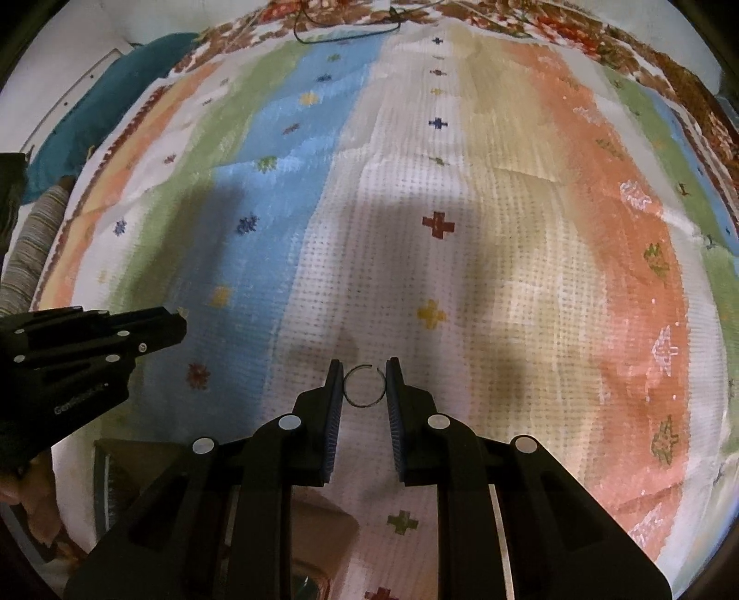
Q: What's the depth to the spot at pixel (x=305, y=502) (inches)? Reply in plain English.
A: Roughly 5.0 inches from the viewpoint.
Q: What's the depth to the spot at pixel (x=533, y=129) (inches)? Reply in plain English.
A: Roughly 7.4 inches from the viewpoint.
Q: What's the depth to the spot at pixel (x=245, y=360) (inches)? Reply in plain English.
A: Roughly 6.2 inches from the viewpoint.
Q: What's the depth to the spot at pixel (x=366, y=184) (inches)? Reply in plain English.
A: Roughly 7.2 inches from the viewpoint.
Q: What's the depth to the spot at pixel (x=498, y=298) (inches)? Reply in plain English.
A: Roughly 5.7 inches from the viewpoint.
